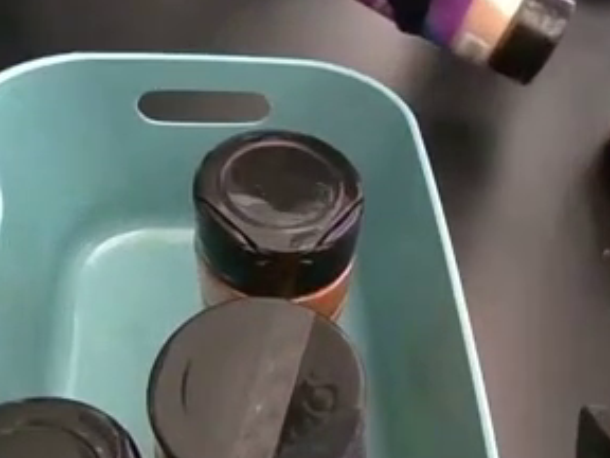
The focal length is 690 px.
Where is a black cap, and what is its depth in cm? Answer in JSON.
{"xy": [276, 181], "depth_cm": 17.6}
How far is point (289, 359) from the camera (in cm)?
14.4
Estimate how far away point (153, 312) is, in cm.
27.3
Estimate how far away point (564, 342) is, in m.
0.300
